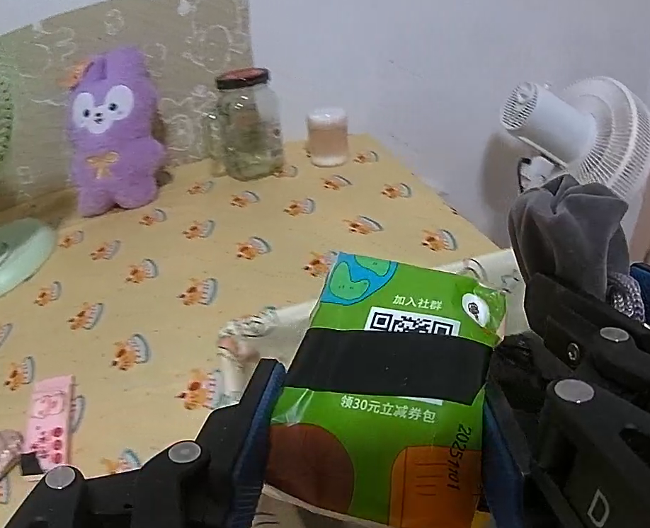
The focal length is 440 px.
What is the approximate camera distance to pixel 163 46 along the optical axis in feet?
1.81

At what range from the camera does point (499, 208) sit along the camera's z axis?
921 mm

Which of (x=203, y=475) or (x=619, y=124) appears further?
(x=619, y=124)

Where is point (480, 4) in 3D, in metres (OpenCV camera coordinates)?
(0.268, -0.468, 0.647)

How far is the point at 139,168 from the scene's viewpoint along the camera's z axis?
0.53 meters

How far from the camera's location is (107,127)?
49.9 cm

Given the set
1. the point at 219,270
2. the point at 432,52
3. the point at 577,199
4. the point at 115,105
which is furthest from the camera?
the point at 432,52

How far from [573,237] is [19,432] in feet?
1.24

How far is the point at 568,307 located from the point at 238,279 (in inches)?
13.15

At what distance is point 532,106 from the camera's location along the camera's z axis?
23.66 inches

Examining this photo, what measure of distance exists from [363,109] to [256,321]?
0.59m

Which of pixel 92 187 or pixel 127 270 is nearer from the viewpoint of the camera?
pixel 127 270

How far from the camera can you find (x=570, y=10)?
69.0cm

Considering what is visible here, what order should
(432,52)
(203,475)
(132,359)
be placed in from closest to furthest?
(203,475) → (132,359) → (432,52)

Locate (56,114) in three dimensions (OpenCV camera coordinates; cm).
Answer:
(-41.5, -22.2, 54.5)

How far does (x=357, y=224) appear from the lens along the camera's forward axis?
46.6 cm

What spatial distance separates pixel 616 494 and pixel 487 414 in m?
0.05

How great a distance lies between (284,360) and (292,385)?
114 mm

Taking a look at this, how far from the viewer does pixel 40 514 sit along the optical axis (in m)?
0.06

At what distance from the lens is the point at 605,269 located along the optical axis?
4.07 inches

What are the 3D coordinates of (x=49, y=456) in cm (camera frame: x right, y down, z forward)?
(-19.7, 13.4, 24.0)

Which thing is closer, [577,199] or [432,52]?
[577,199]

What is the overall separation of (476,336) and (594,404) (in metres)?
0.05
